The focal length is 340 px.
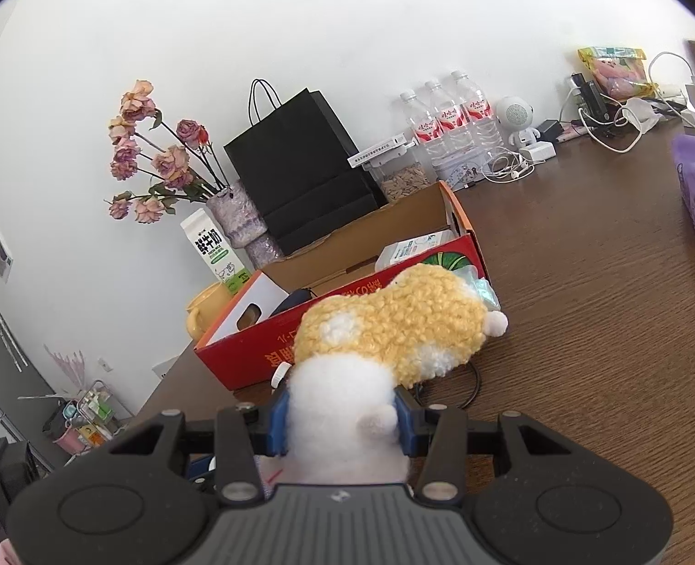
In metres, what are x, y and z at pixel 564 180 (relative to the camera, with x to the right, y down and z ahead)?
(0.323, -0.158, 0.417)

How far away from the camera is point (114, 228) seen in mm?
987

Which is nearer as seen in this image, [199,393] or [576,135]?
[199,393]

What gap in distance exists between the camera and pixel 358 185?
2.233ft

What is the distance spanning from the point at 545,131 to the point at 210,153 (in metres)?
0.80

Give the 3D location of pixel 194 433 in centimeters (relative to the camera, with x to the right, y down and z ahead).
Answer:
(-4.3, 4.2, 8.2)

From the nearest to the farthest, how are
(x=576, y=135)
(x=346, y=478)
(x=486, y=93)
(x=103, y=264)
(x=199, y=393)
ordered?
(x=346, y=478) < (x=199, y=393) < (x=576, y=135) < (x=486, y=93) < (x=103, y=264)

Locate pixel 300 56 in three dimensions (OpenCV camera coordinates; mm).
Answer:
(-104, -530, 661)

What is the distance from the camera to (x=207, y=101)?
0.74 m

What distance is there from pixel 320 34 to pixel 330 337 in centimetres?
77.4

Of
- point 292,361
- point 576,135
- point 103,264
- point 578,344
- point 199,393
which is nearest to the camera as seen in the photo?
point 578,344

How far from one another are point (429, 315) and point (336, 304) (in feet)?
0.14

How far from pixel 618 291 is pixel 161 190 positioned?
0.90 m

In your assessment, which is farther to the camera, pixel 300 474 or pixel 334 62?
pixel 334 62

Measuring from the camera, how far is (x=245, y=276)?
0.80m

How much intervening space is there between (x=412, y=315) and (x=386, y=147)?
51.0 centimetres

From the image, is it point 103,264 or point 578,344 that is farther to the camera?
point 103,264

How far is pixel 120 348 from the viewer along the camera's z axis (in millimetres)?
1292

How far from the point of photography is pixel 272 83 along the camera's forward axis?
27.66 inches

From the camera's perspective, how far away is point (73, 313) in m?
1.26

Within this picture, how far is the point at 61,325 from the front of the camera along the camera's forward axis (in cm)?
134.2

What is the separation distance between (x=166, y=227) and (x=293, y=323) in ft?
2.74

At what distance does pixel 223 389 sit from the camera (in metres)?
0.41
